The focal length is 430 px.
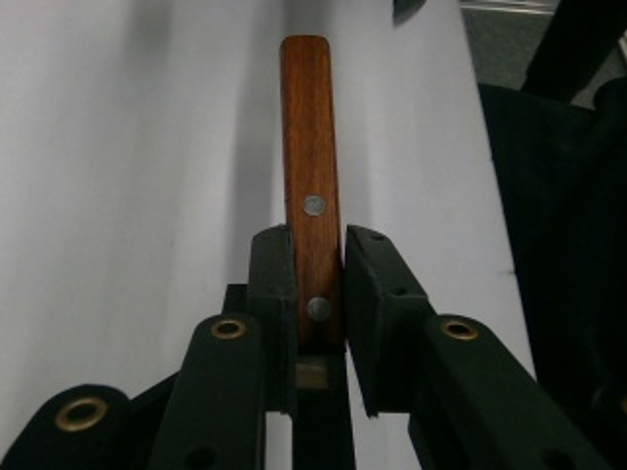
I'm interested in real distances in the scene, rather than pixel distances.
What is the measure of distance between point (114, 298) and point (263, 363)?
107mm

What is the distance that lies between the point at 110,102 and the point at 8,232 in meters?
0.069

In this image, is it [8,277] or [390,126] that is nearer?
[8,277]

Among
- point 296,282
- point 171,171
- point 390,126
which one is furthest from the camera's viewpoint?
point 390,126

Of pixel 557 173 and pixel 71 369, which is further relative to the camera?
pixel 557 173

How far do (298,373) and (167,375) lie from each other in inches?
2.93

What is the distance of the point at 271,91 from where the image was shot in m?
0.191

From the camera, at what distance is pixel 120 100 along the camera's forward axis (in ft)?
0.593

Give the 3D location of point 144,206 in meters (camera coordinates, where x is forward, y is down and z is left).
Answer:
(0.162, -0.011, 0.067)

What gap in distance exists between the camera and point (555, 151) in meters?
0.284

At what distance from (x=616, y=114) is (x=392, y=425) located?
27.9cm

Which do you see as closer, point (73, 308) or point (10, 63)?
point (73, 308)

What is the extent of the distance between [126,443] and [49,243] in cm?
12.5

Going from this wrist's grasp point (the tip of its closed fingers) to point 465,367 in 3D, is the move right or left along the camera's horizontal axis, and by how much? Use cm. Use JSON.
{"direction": "right", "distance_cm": 2.1}

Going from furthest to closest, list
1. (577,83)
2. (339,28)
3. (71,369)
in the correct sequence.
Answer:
1. (577,83)
2. (339,28)
3. (71,369)

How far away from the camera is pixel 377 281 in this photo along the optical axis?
75 mm

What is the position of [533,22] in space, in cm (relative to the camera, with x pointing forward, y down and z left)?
(112.0, -54.1, -55.7)

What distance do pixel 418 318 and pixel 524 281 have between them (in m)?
0.213

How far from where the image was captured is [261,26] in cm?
20.6

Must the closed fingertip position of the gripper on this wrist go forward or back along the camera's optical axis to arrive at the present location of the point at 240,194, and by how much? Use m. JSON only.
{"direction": "forward", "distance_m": 0.055}

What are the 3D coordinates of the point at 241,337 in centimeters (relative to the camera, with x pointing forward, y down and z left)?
(6.5, 1.6, 1.1)

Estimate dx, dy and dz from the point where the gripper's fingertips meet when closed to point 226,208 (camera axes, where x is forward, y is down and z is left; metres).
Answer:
(0.052, -0.018, 0.035)

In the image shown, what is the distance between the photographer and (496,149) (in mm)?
288

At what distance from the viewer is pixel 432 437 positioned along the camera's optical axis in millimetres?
68

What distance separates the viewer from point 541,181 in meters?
0.277

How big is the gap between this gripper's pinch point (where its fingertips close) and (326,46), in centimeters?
6.2

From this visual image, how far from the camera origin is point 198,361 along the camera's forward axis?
60 mm
